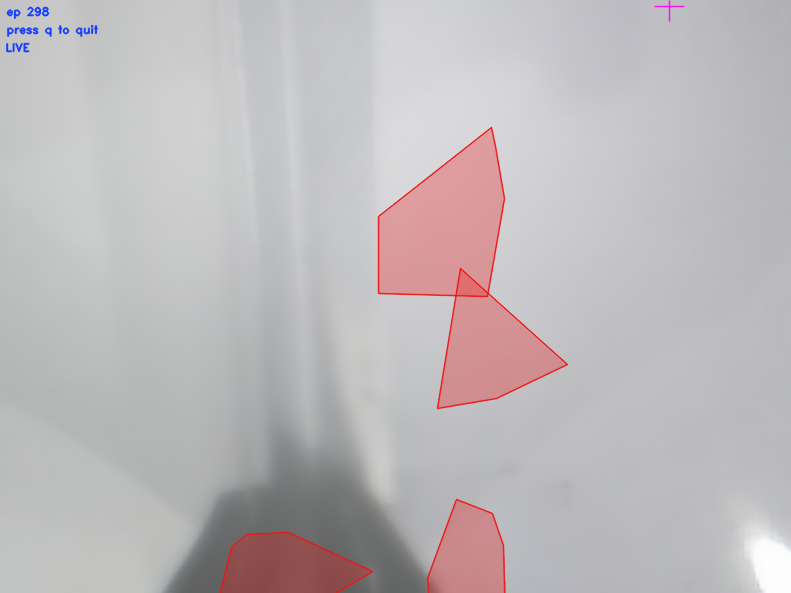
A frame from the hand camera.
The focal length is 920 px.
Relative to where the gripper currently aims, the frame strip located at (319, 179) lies 2 millimetres to the right and 49 millimetres up.
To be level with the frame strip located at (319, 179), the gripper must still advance 5 millimetres.
